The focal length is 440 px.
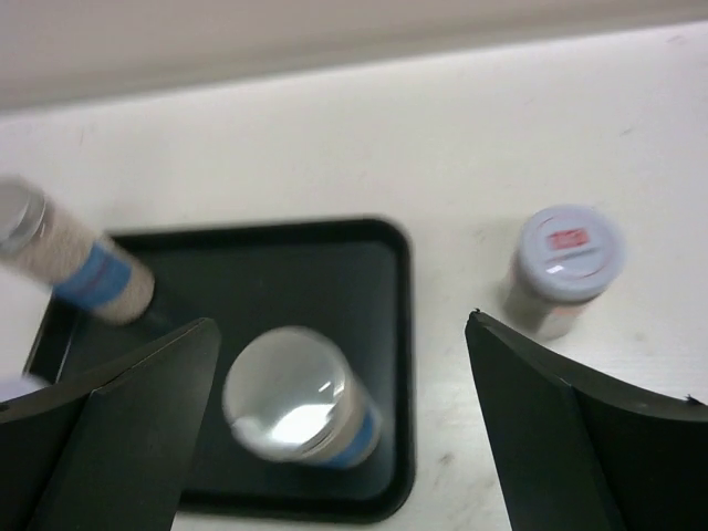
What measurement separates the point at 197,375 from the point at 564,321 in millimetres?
259

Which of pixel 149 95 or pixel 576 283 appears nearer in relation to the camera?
pixel 576 283

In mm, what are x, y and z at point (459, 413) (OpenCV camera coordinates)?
(78, 108, 326)

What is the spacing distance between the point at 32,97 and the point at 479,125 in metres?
0.601

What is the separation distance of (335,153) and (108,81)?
346 mm

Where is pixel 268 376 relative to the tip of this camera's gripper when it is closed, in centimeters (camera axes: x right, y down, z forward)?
(-3.7, 3.2, 5.9)

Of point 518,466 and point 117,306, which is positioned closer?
point 518,466

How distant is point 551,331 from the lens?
324 millimetres

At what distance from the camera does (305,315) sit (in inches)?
15.02

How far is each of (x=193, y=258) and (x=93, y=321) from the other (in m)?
0.112

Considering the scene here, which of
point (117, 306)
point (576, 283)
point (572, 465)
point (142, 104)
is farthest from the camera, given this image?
point (142, 104)

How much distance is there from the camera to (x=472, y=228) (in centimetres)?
39.2

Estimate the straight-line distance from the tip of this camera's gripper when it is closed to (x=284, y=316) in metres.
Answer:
0.243

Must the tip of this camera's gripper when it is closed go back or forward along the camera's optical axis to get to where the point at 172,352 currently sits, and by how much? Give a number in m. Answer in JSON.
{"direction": "back", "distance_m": 0.036}

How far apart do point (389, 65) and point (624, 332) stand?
37.4 centimetres

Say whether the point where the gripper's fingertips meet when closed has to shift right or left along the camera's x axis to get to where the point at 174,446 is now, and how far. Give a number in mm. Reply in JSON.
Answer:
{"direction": "left", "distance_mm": 43}

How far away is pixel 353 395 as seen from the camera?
0.228 m

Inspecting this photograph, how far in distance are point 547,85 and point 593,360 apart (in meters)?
0.291

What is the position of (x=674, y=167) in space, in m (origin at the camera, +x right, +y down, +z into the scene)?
(0.285, -0.091, 0.385)

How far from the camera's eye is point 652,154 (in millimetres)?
394

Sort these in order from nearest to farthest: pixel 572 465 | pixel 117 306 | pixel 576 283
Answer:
pixel 572 465 → pixel 576 283 → pixel 117 306

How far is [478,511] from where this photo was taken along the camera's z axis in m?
0.295

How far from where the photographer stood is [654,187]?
37.9 centimetres

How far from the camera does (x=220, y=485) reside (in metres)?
0.330

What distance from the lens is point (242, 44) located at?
0.515 m

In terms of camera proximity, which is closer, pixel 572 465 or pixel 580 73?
pixel 572 465

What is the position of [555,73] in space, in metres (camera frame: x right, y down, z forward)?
(0.212, -0.208, 0.457)
